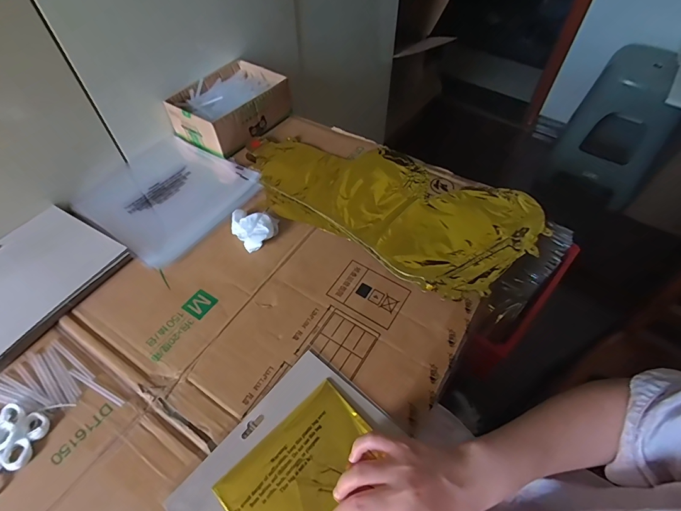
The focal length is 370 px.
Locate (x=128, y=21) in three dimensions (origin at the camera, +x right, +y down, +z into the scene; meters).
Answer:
(-0.366, -0.403, 0.637)

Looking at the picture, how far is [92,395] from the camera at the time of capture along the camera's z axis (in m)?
0.40

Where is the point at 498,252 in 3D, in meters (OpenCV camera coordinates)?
(0.225, -0.005, 0.527)

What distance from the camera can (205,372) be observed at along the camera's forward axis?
413 millimetres

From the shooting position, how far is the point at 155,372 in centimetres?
41.4

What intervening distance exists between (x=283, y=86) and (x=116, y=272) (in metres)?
0.42

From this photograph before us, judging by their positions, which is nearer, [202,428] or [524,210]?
[202,428]

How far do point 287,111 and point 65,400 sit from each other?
1.850 ft

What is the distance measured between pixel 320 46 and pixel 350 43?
0.10m

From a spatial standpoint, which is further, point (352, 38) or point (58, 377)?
point (352, 38)

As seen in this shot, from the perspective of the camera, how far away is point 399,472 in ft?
1.01

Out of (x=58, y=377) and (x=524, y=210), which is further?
(x=524, y=210)

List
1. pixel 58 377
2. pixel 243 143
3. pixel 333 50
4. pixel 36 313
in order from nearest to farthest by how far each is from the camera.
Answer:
pixel 58 377 → pixel 36 313 → pixel 243 143 → pixel 333 50

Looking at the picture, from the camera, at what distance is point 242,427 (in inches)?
15.04

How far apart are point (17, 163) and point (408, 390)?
66.1 cm

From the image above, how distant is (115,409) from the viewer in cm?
39.1

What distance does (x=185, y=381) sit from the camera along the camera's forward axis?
0.41 meters

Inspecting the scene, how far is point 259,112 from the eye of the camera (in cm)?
65.3

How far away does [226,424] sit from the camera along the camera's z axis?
0.38m

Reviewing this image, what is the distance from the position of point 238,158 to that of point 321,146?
5.82 inches

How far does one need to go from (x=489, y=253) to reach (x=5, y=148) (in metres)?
0.73

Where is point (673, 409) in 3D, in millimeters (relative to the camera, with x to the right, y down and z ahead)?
(280, 130, 311)

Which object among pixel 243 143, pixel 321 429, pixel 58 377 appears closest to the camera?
pixel 321 429
